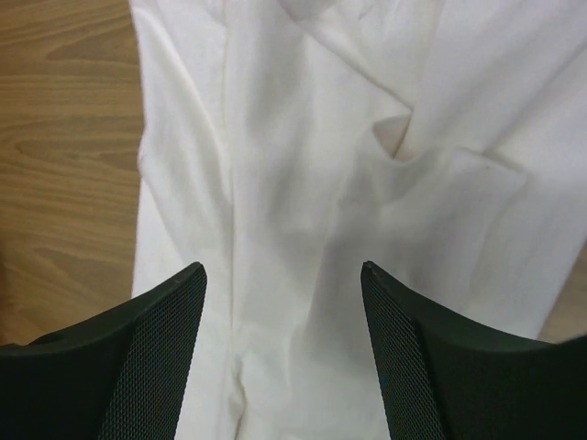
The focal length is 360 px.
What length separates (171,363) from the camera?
10.9 centimetres

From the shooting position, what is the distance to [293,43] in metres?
0.172

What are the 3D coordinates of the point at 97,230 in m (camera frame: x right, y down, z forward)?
(-0.152, 0.007, 0.275)

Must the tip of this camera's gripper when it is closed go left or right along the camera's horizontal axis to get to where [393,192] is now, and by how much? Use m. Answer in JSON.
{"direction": "right", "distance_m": 0.051}

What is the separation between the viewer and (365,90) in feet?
0.529

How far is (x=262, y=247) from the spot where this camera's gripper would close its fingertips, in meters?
0.058

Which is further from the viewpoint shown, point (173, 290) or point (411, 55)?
point (411, 55)

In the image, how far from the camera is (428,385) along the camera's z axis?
0.241 feet

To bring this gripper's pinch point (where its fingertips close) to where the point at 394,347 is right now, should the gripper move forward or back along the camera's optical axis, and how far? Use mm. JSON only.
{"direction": "back", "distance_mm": 49}

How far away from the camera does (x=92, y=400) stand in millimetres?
67

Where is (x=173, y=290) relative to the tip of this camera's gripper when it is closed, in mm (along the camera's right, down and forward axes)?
(-32, 2, -36)

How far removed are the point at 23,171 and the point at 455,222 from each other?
0.343m

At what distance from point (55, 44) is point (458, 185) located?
283 mm

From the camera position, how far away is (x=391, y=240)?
0.559ft

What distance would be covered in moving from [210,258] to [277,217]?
0.058 meters

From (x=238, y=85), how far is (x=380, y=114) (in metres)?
0.079

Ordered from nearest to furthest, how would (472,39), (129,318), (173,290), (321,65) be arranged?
(129,318) < (173,290) < (472,39) < (321,65)

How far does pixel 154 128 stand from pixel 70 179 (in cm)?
10.4

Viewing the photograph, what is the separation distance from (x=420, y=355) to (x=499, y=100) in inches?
4.37

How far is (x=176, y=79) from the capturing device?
0.686 feet

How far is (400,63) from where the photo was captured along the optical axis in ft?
0.500

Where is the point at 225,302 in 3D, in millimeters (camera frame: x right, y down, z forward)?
(-45, 51, 228)

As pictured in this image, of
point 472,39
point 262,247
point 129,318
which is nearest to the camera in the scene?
point 129,318

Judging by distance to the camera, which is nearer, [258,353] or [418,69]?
[418,69]

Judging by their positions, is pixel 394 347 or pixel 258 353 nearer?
pixel 394 347

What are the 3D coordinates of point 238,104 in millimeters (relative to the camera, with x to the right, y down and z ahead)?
(-31, -63, 193)

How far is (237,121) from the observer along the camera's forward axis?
0.643 feet
